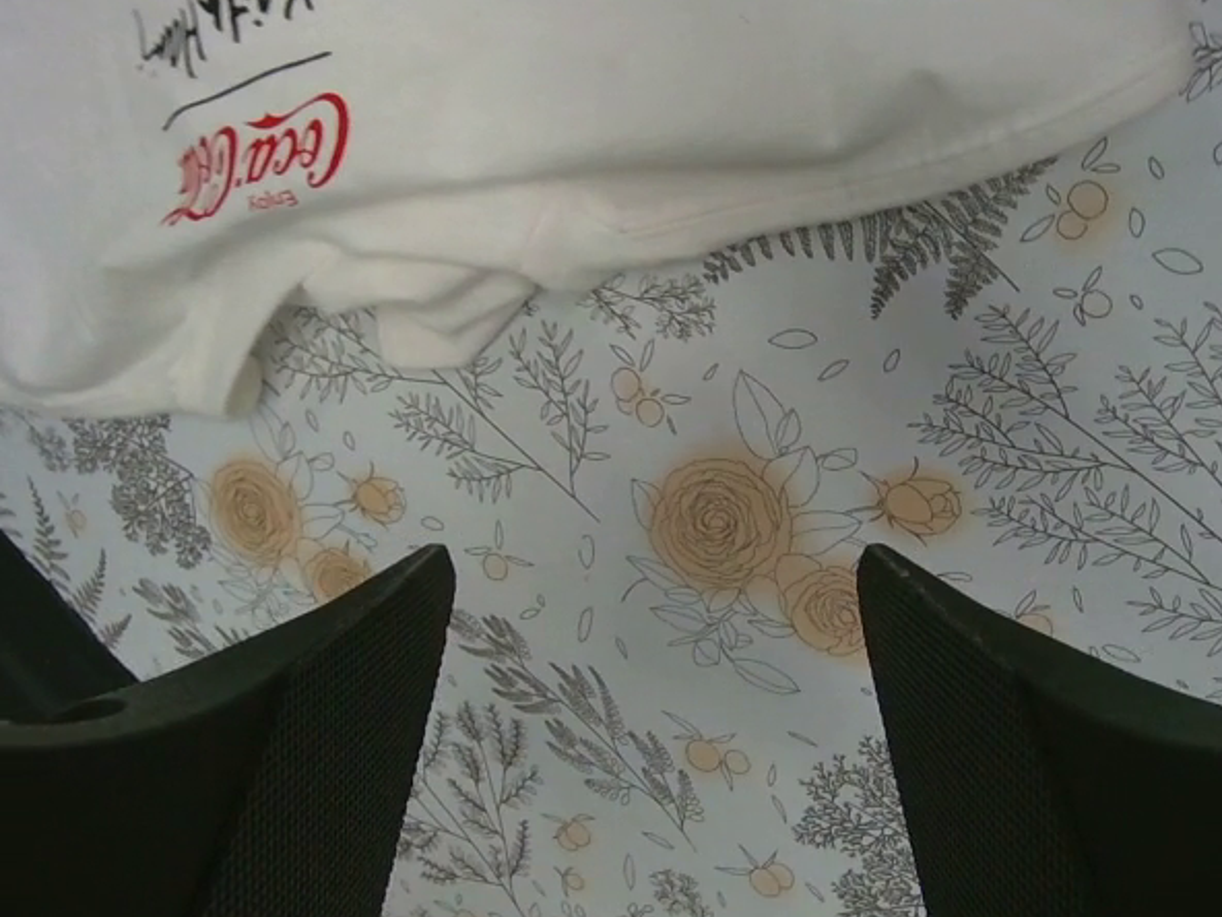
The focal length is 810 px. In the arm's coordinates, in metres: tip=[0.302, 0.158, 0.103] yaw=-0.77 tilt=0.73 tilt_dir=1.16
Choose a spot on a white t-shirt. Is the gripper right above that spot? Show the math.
White t-shirt: at (420, 137)
Where the gripper would land: (749, 468)
Error right in the picture ~ -0.069 m
Error up in the picture ~ 0.084 m
Picture right, in the arm's axes = (cos(yaw), sin(yaw)) = (cos(-0.77), sin(-0.77)) = (0.718, -0.696)
Picture up, in the arm's axes = (-sin(yaw), cos(yaw)) = (0.696, 0.718)
Move = error right * picture right + error up * picture up = -0.069 * (0.718, -0.696) + 0.084 * (0.696, 0.718) = (0.009, 0.108) m
Target = tip + move = (0.302, 0.158) + (0.009, 0.108) = (0.311, 0.266) m
Distance to move = sqrt(0.009**2 + 0.108**2) = 0.108 m
Lined up (within 0.02 m)? 0.108 >= 0.02, so no
